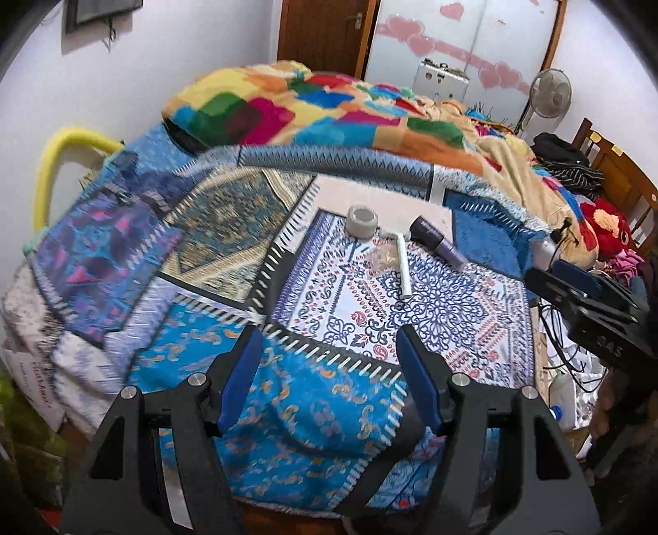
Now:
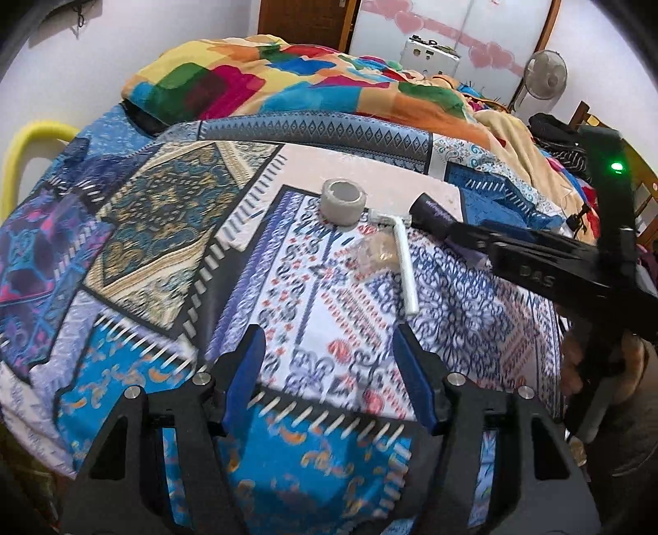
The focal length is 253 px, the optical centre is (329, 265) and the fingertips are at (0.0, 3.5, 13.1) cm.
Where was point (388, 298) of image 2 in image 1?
[392, 287]
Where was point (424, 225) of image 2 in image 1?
[420, 239]
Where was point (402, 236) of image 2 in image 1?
[402, 247]
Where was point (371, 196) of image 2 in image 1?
[381, 218]
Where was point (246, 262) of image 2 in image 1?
[296, 261]
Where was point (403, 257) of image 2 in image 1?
[402, 261]
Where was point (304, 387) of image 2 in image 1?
[336, 341]
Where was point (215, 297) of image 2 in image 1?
[276, 283]
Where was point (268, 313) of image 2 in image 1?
[312, 293]
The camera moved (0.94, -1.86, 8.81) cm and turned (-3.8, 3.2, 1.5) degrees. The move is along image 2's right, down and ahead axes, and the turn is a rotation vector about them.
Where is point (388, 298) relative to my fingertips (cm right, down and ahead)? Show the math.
Match in image 1: (392, 287)
Lens distortion: small
Corrected for the turn = (392, 287) rotated by (3.8, -3.2, -1.5) degrees = (377, 269)
Shift in y = 269 - 298 = -29 px
Pixels from centre = 269 - 265 = 4 px
Depth = (focal length * move down - pixels from centre * move ahead) / shift = (253 * (-1.86) - 4 * 8.81) / (-29) = (-470.58 - 35.24) / (-29) = -505.82 / (-29) = 17.4 cm
Right of the camera = (x - centre x) * depth / focal length = (388 - 329) * 17.4 / 253 = 4.1 cm
Down from the camera = (y - centre y) * depth / focal length = (298 - 265) * 17.4 / 253 = 2.3 cm
Offset = (right, down, depth) - fingertips = (4.1, 2.3, 17.4) - (0.0, 3.5, 13.1) = (4.1, -1.2, 4.3) cm
Would closing now pinch that exact spot? no
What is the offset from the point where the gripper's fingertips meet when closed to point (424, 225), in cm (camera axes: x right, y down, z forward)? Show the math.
Match in image 1: (420, 239)
Lens distortion: small
Corrected for the turn = (420, 239) rotated by (3.8, -3.2, -1.5) degrees = (404, 220)
Shift in x = 404 - 424 = -20 px
Pixels from centre = 404 - 329 = 75 px
Depth = (focal length * move right - pixels from centre * move ahead) / shift = (253 * 0.94 - 75 * 8.81) / (-20) = (237.82 - 660.75) / (-20) = -422.93 / (-20) = 21.1 cm
Right of the camera ≈ 8.4 cm
Down from the camera ≈ -3.5 cm
Offset = (right, down, depth) - fingertips = (8.4, -3.5, 21.1) - (0.0, 3.5, 13.1) = (8.4, -7.0, 8.0) cm
Would closing now pinch that exact spot? no
